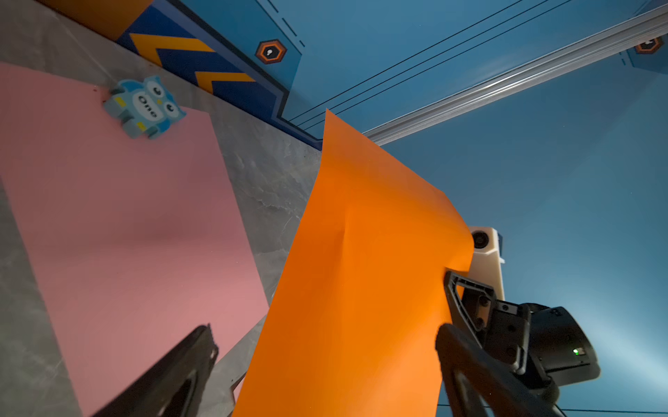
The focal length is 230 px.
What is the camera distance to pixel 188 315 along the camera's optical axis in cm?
25.1

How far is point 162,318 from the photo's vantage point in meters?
0.229

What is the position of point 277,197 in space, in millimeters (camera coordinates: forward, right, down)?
(455, -97, -13)

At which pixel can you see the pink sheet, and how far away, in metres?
[126, 223], 0.222 metres

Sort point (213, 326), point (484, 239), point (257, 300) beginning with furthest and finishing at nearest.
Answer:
point (257, 300) → point (484, 239) → point (213, 326)

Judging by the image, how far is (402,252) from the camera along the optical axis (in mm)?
190

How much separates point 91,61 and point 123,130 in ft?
0.214

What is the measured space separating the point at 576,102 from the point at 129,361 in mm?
925

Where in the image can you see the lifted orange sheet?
[360, 270]

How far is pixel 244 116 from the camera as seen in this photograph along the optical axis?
0.428 metres

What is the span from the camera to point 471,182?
0.649 meters

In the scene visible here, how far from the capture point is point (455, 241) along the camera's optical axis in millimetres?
236

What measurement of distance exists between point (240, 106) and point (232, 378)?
41.3 cm

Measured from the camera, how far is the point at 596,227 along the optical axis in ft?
1.787

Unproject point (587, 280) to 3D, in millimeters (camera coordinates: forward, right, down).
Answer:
(548, 613, 167)

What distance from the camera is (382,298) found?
177 millimetres

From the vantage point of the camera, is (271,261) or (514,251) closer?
(271,261)

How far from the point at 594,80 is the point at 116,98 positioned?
0.916 meters

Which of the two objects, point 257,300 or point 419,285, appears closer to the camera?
point 419,285
